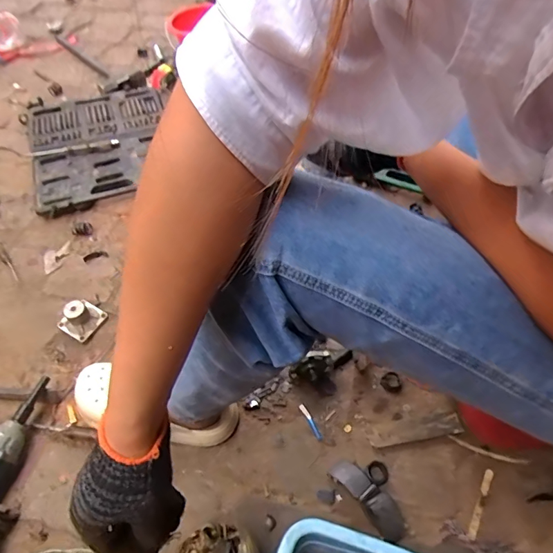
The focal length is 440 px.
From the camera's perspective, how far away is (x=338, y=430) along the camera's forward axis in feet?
2.204

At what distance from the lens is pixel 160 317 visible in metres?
0.273

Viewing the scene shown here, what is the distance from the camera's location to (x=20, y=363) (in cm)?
73.3

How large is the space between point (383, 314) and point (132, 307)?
0.579 feet

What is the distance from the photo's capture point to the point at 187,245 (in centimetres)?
26.0

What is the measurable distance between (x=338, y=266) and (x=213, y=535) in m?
0.398

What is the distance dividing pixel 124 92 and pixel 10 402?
2.598 feet

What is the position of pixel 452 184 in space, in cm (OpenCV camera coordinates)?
(15.2, -8.0, 37.7)

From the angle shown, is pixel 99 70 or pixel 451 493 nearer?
pixel 451 493

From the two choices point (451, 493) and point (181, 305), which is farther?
point (451, 493)

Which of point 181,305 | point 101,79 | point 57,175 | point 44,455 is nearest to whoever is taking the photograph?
point 181,305

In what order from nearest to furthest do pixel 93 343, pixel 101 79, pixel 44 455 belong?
pixel 44 455 → pixel 93 343 → pixel 101 79

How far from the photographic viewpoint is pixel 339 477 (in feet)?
2.029

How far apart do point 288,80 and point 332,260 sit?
129 millimetres

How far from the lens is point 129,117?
1.075 metres

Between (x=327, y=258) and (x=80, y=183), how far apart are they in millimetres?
803

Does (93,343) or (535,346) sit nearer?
(535,346)

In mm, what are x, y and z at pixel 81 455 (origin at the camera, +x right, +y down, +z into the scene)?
(-290, 268, 651)

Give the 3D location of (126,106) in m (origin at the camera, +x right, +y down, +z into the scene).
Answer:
(-0.374, -0.426, 1.089)

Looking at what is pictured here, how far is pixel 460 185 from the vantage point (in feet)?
1.229

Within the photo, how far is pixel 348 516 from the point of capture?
1.976 feet

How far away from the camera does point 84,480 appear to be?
1.011ft

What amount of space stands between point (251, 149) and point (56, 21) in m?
1.423
